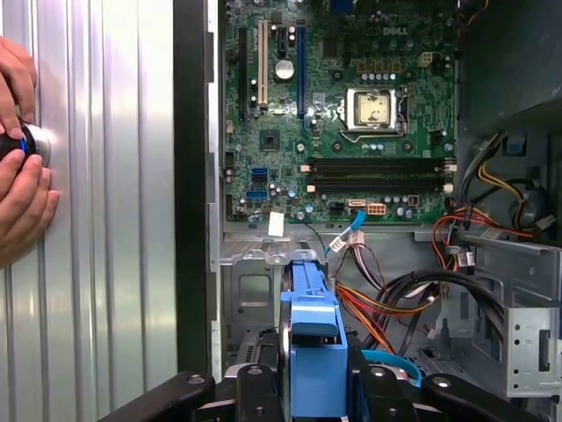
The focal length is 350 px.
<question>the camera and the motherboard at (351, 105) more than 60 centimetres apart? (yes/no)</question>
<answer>no</answer>
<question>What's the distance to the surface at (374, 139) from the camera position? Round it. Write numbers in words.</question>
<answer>thirty-seven centimetres</answer>
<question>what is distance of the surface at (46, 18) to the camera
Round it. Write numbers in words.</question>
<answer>thirty-eight centimetres</answer>
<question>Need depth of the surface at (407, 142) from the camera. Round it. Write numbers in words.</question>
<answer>thirty-seven centimetres</answer>
